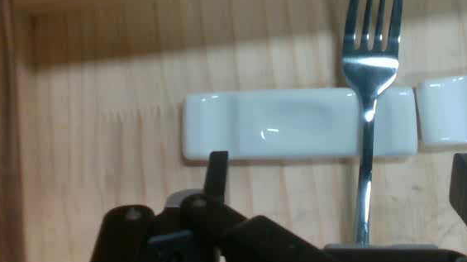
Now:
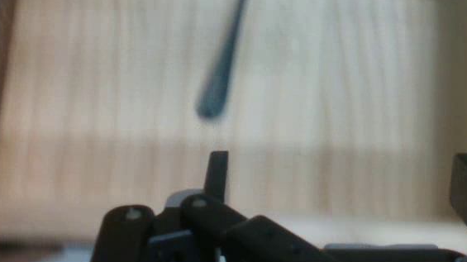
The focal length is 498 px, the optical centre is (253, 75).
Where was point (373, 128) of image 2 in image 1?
out of view
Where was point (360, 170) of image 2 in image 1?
out of view
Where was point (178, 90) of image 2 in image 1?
out of view
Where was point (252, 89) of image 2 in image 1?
out of view
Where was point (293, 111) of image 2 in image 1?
out of view
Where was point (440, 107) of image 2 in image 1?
out of view
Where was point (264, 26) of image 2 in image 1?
[397, 223]
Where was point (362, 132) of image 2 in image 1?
out of view
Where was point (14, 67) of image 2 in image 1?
out of view
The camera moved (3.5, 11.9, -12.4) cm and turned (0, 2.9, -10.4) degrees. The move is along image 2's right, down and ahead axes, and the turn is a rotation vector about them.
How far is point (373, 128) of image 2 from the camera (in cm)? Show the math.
In image 1: out of view, so can't triangulate
Depth ≈ 35.8 cm
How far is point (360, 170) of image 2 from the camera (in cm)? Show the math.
In image 1: out of view, so can't triangulate
Depth ≈ 35.3 cm
